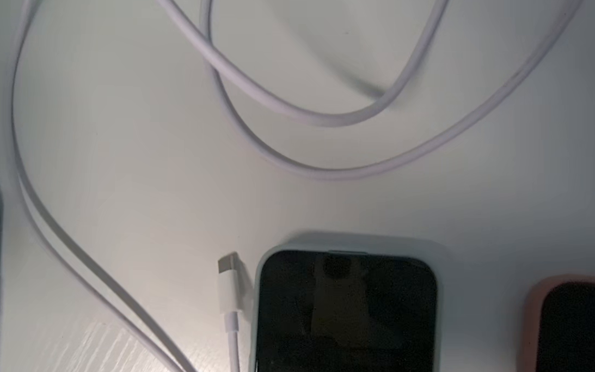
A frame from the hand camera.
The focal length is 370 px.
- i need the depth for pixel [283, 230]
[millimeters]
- I'd estimate 163 millimeters.
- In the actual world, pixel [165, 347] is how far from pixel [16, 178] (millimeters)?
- Around 114 millimeters.
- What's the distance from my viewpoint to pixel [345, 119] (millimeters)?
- Roughly 169 millimeters.
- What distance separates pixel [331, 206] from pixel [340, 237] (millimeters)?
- Close to 13 millimeters.
